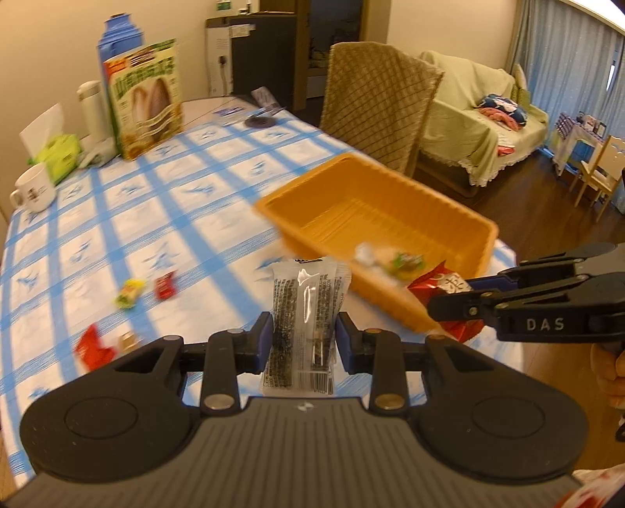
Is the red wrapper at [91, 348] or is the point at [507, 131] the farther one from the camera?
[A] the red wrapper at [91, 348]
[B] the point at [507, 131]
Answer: [B] the point at [507, 131]
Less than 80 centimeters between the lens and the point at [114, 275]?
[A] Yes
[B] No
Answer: [A] Yes
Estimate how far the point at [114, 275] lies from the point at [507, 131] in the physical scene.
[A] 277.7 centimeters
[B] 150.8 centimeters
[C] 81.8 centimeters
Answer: [A] 277.7 centimeters
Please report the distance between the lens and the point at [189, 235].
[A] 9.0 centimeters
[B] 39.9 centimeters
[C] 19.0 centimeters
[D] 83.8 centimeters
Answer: [B] 39.9 centimeters
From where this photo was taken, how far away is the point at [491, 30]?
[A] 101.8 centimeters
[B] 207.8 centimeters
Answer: [B] 207.8 centimeters
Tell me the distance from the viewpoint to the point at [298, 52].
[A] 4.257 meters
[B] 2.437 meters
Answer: [B] 2.437 meters
